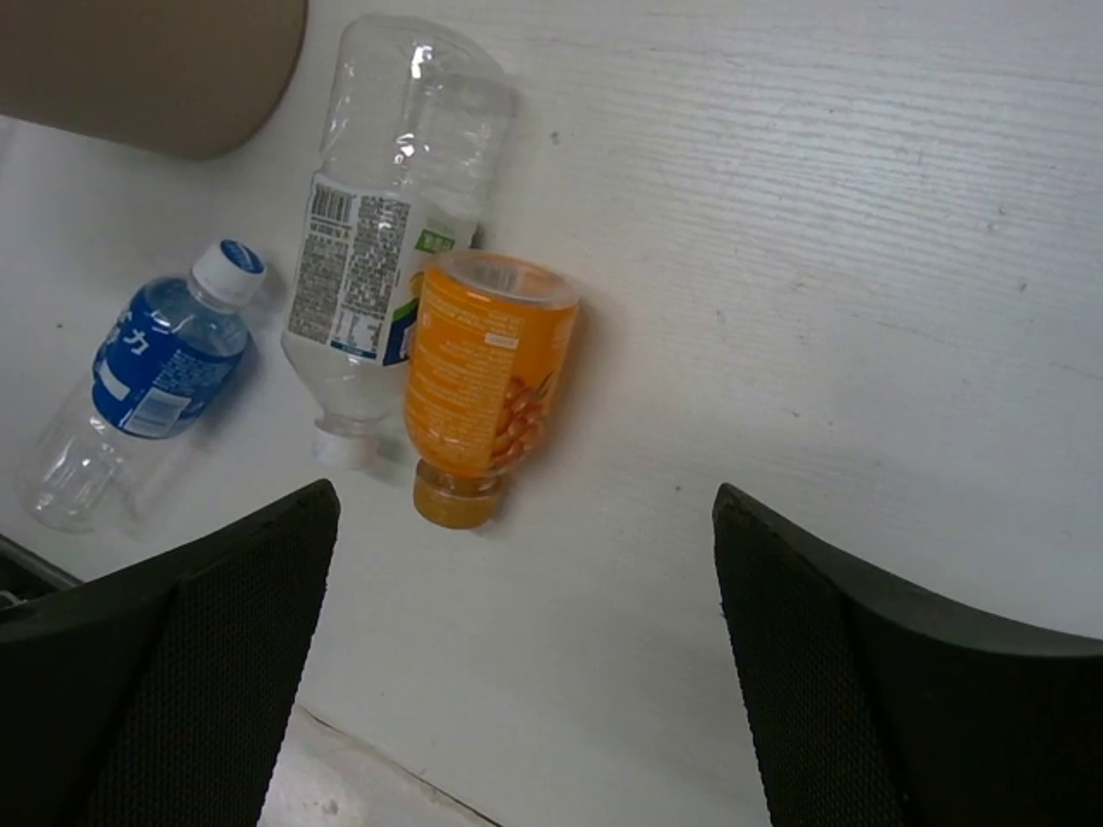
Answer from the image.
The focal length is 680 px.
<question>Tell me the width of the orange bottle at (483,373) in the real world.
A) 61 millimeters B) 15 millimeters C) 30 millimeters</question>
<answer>A</answer>
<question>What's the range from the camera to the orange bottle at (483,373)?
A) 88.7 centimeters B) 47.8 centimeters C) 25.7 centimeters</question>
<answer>C</answer>
